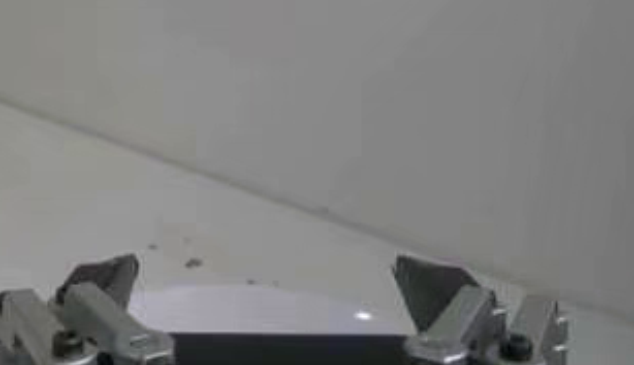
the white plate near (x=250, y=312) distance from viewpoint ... 36.4 cm
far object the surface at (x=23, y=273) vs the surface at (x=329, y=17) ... The surface at (x=329, y=17)
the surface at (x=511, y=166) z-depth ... 53.9 cm
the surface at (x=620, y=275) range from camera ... 54.9 cm
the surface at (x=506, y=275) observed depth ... 56.6 cm
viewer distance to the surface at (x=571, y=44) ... 50.5 cm
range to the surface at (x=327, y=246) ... 52.4 cm
